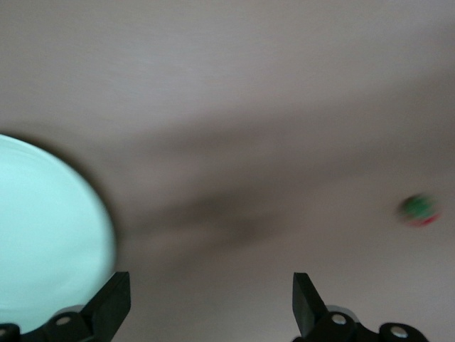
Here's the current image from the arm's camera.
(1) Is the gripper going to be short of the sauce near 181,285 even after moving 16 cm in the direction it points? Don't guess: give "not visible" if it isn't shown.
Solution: not visible
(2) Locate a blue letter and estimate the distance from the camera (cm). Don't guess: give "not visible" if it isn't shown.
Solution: not visible
